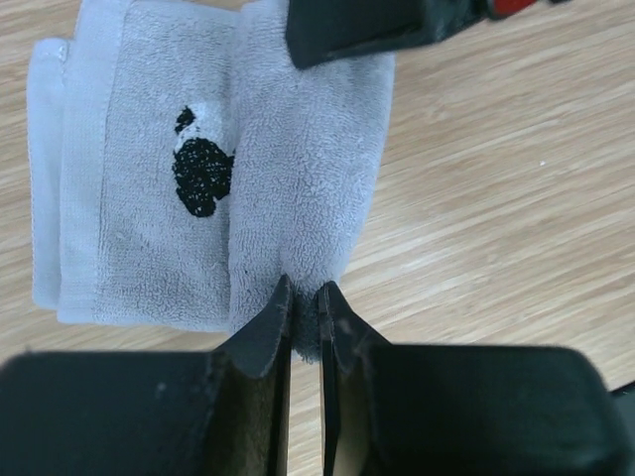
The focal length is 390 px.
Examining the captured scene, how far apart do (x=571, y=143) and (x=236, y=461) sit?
0.23m

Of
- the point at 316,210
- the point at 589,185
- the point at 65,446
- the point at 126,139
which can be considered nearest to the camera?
the point at 65,446

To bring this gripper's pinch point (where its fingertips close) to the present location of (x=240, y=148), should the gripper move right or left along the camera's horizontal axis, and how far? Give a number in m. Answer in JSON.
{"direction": "left", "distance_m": 0.026}

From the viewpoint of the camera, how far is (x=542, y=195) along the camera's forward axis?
0.679 ft

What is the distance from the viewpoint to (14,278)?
0.548ft

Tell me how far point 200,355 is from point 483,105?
201 millimetres

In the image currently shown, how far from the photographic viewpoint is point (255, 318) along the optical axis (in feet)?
0.34

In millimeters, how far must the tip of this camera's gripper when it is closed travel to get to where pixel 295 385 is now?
73

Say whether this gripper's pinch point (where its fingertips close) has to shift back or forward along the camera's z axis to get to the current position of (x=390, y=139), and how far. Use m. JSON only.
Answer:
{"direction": "forward", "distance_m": 0.039}

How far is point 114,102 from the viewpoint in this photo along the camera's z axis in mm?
154

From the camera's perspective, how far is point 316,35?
0.411 feet

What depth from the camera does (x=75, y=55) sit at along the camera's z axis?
153 millimetres

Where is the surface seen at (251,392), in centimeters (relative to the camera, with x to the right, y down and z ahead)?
(-0.8, 1.8, 4.5)

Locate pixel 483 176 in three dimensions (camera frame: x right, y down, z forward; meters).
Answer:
(0.085, -0.033, 0.199)

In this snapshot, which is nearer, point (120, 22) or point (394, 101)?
point (120, 22)

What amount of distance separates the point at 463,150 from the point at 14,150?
0.20 meters

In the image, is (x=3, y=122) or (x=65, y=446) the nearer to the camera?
(x=65, y=446)

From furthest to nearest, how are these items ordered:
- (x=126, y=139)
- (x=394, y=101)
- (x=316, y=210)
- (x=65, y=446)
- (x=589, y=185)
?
1. (x=589, y=185)
2. (x=394, y=101)
3. (x=126, y=139)
4. (x=316, y=210)
5. (x=65, y=446)

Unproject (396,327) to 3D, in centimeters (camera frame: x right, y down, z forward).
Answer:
(4.0, 4.5, 20.2)

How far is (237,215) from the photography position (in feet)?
0.46

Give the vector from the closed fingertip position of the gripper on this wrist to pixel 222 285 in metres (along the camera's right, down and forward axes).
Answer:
(-0.035, 0.000, 0.006)

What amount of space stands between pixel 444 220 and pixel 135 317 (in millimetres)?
151

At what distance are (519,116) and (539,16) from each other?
50 mm

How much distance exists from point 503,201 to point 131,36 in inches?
7.44

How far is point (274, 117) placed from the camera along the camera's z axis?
138 millimetres

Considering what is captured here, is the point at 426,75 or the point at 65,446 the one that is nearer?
the point at 65,446

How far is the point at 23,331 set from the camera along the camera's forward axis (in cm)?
17.1
